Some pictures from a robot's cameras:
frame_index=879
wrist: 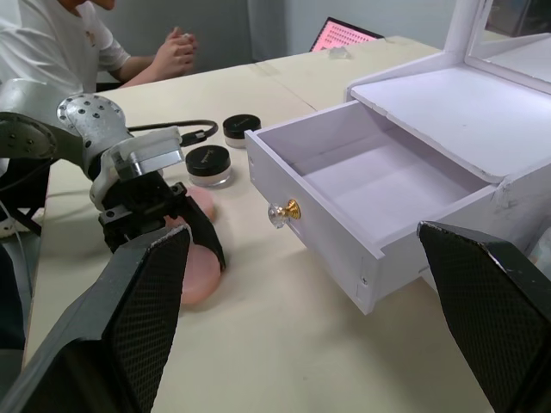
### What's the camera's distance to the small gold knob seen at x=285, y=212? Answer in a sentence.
The depth is 211 millimetres.

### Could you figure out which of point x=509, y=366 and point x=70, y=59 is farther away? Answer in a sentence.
Point x=70, y=59 is deeper.

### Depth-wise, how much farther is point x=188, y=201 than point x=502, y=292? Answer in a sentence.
It's 229 millimetres deeper.

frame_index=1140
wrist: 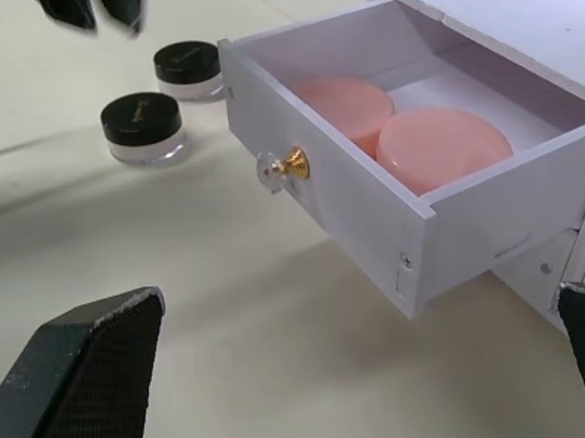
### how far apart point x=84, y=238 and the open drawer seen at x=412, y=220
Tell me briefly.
About 227 millimetres, straight-line.

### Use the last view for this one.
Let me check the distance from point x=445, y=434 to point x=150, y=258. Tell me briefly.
roughly 179 millimetres

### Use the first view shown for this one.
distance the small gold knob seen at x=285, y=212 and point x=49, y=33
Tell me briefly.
About 881 millimetres, straight-line.

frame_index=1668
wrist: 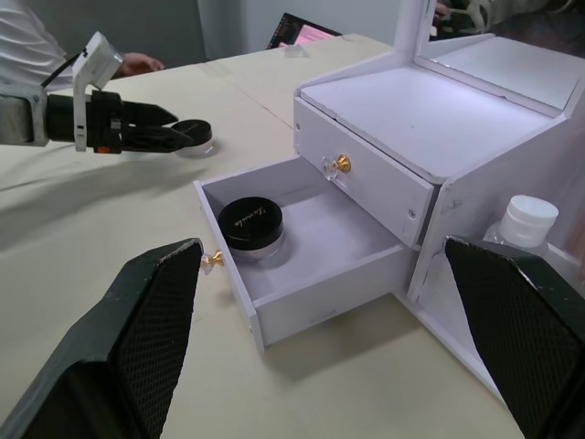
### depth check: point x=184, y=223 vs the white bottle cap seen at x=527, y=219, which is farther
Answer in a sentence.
The more distant is point x=184, y=223.

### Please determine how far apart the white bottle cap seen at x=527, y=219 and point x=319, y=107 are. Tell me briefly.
Roughly 161 millimetres.

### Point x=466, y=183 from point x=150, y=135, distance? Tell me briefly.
About 314 millimetres apart.

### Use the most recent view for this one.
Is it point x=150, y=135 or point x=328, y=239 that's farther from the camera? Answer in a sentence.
Point x=150, y=135 is more distant.

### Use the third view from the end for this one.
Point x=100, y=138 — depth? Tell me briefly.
Approximately 288 millimetres.

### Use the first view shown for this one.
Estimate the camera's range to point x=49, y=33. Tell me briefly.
Approximately 786 millimetres.

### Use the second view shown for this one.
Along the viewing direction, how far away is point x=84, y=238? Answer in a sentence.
It's about 338 millimetres away.

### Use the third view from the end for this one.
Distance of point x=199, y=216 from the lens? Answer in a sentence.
Point x=199, y=216 sits about 296 millimetres away.

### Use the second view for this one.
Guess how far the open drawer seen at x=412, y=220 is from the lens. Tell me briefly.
Roughly 173 millimetres from the viewpoint.

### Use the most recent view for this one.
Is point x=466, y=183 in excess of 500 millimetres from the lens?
no

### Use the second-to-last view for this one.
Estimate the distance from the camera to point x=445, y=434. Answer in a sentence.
Its depth is about 237 millimetres.

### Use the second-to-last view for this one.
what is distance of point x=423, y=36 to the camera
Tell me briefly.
Looks like 305 millimetres.

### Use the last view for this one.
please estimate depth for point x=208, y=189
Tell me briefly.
About 307 millimetres from the camera.

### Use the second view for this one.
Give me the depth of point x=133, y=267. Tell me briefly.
319 millimetres or so.

